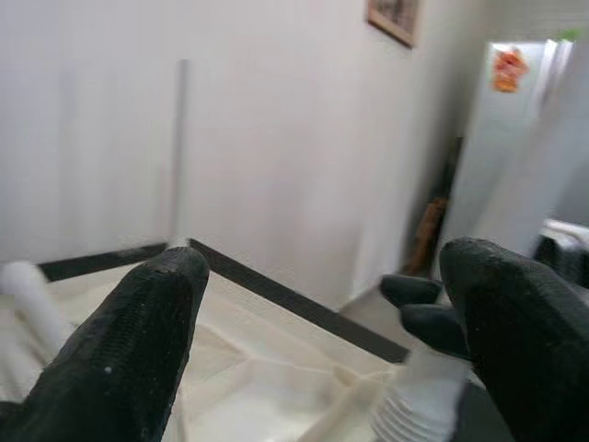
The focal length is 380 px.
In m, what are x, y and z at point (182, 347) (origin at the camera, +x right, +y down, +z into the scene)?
(-0.024, 0.027, 0.079)

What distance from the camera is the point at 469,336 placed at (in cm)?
8.7

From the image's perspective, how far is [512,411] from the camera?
0.070m

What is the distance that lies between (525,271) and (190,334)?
0.238ft

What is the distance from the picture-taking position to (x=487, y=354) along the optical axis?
78mm

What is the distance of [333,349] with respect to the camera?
523 millimetres

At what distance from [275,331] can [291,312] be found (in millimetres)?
41

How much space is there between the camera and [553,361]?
0.063 m

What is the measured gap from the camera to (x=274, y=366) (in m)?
0.516

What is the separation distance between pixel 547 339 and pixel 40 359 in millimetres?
545

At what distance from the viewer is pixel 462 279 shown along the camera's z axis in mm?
87

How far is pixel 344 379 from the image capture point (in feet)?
1.592

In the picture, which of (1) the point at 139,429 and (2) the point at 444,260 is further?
(2) the point at 444,260

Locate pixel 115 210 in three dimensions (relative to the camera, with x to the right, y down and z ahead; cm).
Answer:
(-39.4, -2.2, 80.7)

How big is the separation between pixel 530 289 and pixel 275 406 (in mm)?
453

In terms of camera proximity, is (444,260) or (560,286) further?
(444,260)

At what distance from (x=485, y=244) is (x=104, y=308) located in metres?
0.084

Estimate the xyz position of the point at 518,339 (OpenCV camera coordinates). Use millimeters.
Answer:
(41, 22, 69)

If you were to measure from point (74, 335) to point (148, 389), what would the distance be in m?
0.016

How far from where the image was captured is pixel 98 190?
30.48 inches
